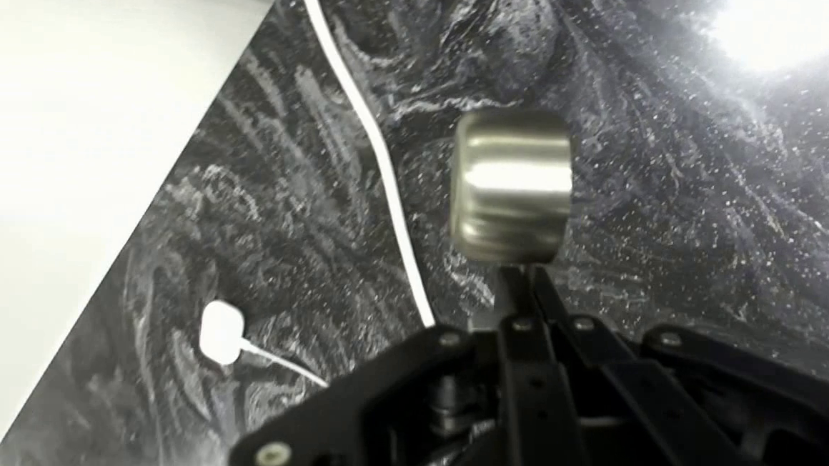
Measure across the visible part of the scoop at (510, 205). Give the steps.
Physical size ≈ 4.1 cm
Endpoints: (510, 108), (510, 263)
Size in pixels = 263 - 108 = 155 px
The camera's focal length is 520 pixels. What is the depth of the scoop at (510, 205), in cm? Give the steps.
Depth = focal length · physical size / size in pixels = 520 · 4.1 / 155 = 13.8 cm
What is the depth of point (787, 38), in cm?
29.6
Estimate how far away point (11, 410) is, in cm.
73.8
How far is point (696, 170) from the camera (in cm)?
32.7
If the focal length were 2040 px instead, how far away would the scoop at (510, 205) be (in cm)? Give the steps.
Depth = focal length · physical size / size in pixels = 2040 · 4.1 / 155 = 54.0 cm
